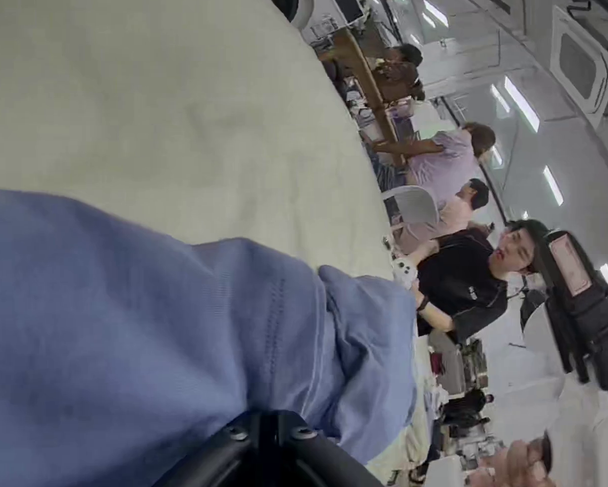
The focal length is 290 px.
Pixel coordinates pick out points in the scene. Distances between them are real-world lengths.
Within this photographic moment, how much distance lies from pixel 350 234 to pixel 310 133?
13.4 centimetres

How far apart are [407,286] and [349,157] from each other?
0.322 metres

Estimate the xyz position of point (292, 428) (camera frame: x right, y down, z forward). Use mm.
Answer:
(-2, 59, 79)

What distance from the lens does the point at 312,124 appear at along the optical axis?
1.233 feet

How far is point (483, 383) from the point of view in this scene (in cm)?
410.7

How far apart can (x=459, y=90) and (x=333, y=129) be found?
7257mm

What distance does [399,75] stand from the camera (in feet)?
4.433

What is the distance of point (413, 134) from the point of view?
217.8 cm

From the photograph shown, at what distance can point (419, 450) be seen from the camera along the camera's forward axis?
1.440 metres

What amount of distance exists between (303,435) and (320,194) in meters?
0.243

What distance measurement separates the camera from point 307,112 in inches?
14.81

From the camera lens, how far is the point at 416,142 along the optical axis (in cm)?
143.5

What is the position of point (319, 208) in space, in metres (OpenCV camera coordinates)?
(0.015, -0.033, 0.271)

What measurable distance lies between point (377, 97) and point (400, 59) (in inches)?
35.82

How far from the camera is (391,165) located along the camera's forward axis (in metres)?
1.500

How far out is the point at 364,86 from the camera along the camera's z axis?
134.9 cm

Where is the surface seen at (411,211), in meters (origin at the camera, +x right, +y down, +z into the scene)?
(0.569, -0.178, 1.461)
